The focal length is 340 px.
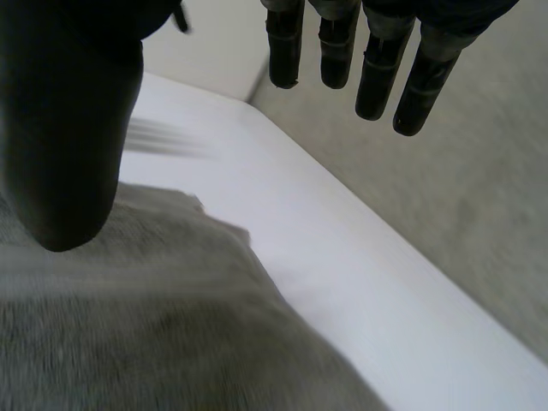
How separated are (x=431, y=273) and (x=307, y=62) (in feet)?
1.717

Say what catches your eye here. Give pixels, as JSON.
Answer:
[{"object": "towel", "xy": [154, 325]}]

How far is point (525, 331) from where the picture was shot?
1.697 ft

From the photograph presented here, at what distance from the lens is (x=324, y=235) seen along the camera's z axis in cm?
52.4

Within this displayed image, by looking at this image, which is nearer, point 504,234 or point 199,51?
point 504,234

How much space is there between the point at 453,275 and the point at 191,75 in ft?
2.326

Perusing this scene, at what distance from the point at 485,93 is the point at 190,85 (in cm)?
63.1

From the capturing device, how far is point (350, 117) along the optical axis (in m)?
0.707

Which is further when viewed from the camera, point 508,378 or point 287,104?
point 287,104

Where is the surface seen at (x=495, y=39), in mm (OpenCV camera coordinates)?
(359, -261, 534)

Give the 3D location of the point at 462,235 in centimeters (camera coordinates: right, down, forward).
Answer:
(32.8, 5.5, 57.3)

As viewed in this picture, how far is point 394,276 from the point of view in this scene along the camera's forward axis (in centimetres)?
51.4

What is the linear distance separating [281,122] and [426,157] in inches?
13.98

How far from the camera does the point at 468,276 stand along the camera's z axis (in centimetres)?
56.8

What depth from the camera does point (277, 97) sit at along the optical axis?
83.6 centimetres

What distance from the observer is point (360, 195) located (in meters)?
0.692

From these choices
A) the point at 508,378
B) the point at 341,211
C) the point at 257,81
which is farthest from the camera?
the point at 257,81

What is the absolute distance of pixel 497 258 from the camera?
1.773 ft
